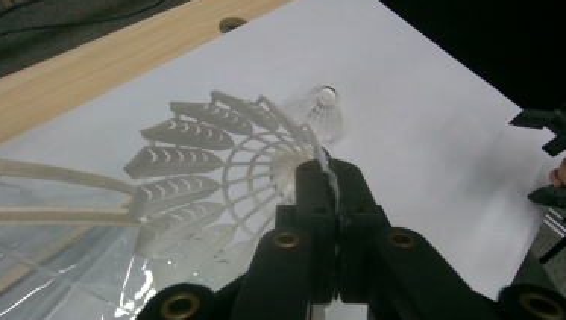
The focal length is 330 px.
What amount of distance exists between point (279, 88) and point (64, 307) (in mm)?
337

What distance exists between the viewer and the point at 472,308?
0.168ft

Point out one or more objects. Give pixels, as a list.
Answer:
- shuttlecock (199, 173)

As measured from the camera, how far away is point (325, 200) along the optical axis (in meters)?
0.089

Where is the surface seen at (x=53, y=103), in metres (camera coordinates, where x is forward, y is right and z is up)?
(0.403, -0.276, 0.068)

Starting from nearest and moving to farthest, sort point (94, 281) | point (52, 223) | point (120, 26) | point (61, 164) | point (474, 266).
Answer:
point (52, 223) < point (94, 281) < point (61, 164) < point (474, 266) < point (120, 26)

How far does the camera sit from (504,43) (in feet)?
1.945

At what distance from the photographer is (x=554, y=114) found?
0.357 m

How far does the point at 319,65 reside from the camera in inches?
19.17

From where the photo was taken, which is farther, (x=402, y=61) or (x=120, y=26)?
(x=120, y=26)

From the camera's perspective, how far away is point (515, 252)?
0.397 meters

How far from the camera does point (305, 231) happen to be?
0.075 metres

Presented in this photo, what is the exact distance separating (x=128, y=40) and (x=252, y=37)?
0.174 metres

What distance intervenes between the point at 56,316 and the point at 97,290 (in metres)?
0.035

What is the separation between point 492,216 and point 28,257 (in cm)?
51.6

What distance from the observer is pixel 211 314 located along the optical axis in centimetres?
5.6

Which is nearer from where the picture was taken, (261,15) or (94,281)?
(94,281)

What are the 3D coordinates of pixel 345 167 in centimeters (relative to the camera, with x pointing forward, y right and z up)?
(11.9, 2.3, -0.3)
